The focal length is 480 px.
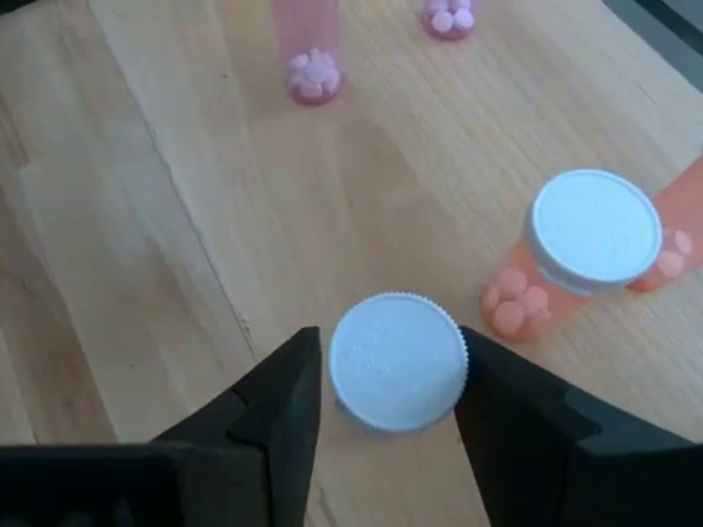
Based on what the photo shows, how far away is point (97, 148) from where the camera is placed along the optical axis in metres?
0.362

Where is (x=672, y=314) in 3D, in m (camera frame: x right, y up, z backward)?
(0.104, -0.016, -0.153)

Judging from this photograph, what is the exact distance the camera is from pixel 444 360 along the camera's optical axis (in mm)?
87

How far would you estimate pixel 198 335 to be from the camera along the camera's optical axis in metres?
0.305

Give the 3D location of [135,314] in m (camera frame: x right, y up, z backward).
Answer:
(-0.144, -0.034, -0.312)

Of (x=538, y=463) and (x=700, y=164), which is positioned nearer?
(x=538, y=463)

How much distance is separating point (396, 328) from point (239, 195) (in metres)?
0.105

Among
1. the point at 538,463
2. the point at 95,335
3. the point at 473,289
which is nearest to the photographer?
the point at 538,463

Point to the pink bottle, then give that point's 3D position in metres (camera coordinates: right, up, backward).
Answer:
(397,363), at (0.008, -0.018, -0.087)

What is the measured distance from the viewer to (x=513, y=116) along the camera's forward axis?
0.603 feet

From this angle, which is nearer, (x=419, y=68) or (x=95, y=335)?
(x=419, y=68)

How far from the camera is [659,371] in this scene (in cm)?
14.7

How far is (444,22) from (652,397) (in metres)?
0.158

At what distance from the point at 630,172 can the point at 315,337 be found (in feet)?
0.466

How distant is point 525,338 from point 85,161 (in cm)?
34.7

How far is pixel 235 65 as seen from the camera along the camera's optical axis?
19.7 centimetres

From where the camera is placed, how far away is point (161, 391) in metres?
0.293

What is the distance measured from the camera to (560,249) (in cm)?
9.5
